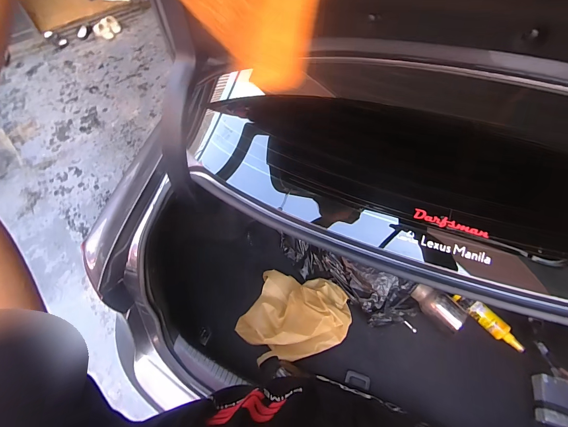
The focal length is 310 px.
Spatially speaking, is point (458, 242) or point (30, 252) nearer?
point (458, 242)

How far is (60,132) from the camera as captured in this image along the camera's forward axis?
2.168 meters

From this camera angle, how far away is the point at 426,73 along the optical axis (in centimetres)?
61.4

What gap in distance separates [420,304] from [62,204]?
6.552 ft

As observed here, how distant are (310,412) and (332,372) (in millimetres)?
145

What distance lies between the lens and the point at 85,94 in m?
2.376

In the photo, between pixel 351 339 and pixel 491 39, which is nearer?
pixel 491 39

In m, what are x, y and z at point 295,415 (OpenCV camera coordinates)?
(0.029, 0.512, 0.786)

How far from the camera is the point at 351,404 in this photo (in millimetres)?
822

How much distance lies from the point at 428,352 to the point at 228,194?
30.56 inches

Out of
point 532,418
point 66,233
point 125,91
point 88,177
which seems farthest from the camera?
point 125,91

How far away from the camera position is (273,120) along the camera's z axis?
0.708 m

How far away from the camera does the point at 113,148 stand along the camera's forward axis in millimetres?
2095

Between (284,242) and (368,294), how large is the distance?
0.356m

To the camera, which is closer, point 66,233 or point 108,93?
point 66,233

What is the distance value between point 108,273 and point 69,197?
156.8 centimetres

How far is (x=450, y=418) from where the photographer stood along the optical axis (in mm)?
878

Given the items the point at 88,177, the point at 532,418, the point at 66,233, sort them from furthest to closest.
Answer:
the point at 88,177, the point at 66,233, the point at 532,418

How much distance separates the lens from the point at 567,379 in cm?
86.6

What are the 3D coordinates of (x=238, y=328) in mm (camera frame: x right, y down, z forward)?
(-142, 357, 963)

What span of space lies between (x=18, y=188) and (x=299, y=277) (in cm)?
193.2

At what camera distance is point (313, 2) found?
19.9 cm

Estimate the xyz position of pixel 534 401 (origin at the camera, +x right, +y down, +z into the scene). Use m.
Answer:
(0.694, 0.520, 0.857)
